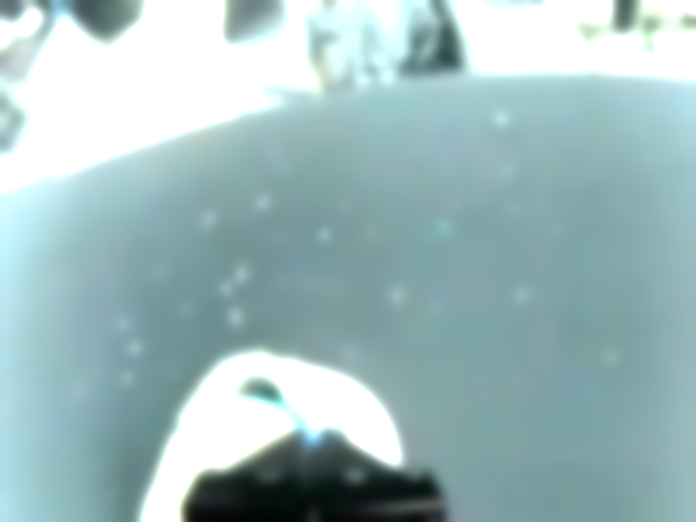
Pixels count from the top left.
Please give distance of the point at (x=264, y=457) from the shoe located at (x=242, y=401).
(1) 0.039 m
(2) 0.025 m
1
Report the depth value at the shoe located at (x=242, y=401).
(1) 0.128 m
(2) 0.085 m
1
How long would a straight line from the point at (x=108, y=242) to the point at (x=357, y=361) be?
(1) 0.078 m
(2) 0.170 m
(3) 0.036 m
2
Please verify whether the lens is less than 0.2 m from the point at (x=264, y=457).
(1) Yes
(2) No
1
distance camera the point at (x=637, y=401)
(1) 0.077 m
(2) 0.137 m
2
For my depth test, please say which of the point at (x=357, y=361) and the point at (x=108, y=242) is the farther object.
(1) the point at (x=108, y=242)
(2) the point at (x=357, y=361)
1
